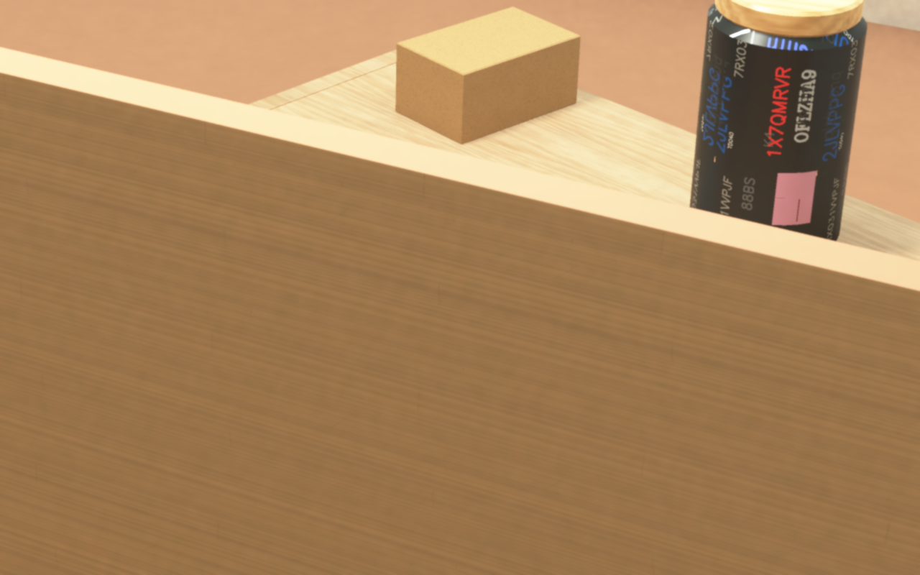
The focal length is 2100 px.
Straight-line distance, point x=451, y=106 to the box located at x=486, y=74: 3.0 cm.
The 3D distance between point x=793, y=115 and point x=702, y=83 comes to 6.2 cm.
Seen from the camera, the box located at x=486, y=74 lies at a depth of 131.2 cm.
